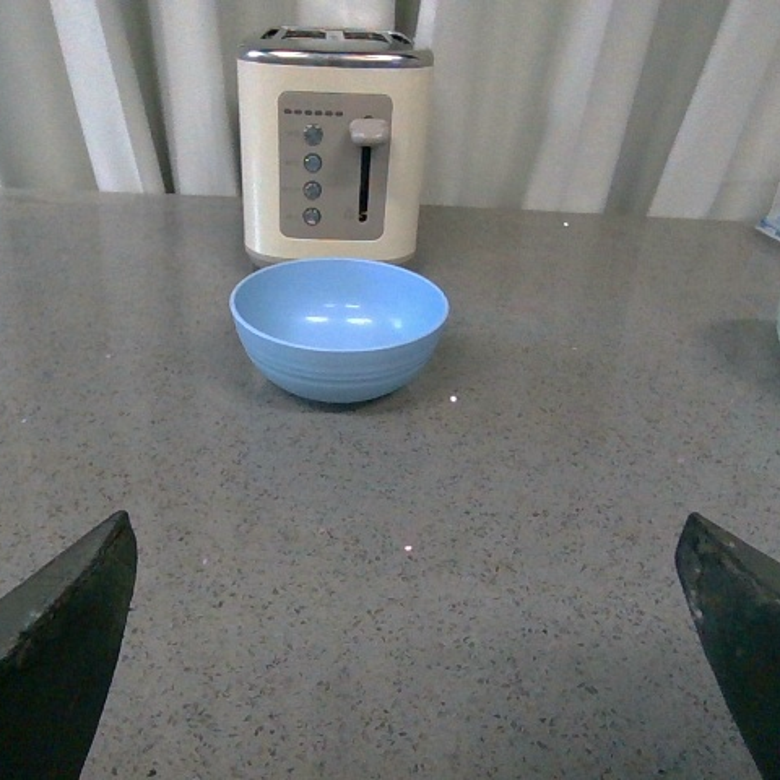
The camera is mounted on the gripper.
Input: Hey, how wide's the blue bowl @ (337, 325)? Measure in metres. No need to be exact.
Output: 0.12 m
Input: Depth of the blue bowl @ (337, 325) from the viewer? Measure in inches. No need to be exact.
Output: 18 in
